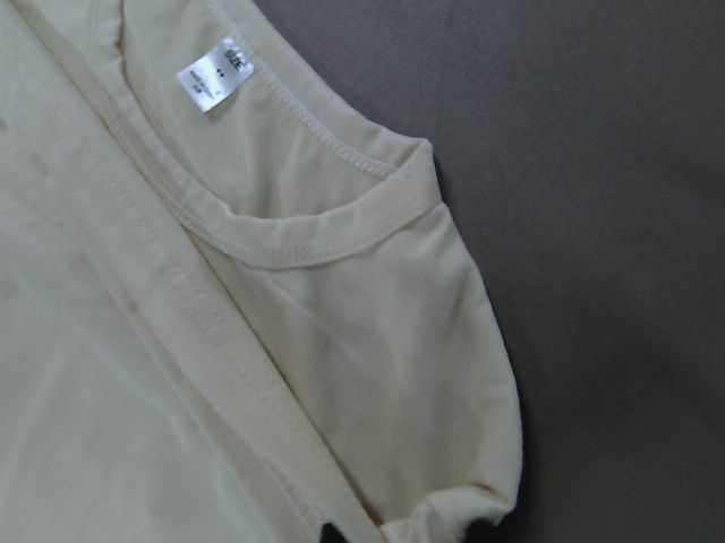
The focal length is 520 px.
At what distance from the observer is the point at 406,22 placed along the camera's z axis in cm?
18.0

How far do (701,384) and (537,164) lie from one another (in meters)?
0.078

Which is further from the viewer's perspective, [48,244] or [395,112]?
[48,244]

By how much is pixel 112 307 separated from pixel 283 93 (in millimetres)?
107

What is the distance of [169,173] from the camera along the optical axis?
204 mm

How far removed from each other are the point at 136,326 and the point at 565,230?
15.8 centimetres

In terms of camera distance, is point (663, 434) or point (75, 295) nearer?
point (663, 434)

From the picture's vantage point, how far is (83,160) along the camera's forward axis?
0.213 metres

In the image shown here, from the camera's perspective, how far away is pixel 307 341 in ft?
0.588

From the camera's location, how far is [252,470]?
0.588 ft

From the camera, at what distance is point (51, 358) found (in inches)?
8.45

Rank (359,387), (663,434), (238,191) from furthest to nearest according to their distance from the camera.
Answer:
(238,191), (359,387), (663,434)

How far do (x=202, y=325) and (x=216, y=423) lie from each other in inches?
1.39

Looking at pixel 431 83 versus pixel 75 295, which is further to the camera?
pixel 75 295

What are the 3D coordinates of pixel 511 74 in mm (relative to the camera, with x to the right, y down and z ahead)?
(47, -63, 167)

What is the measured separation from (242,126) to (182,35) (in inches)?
1.83

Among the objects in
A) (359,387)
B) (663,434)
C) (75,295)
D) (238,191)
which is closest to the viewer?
(663,434)

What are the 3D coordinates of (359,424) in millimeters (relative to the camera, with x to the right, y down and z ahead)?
(-1, 51, 171)

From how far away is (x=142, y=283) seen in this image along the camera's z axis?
203 mm

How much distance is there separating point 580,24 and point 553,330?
0.096 metres

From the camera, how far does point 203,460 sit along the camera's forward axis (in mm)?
188

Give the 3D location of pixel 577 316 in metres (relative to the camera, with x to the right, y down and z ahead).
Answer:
(0.063, 0.014, 0.156)

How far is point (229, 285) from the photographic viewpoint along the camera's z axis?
7.51 inches
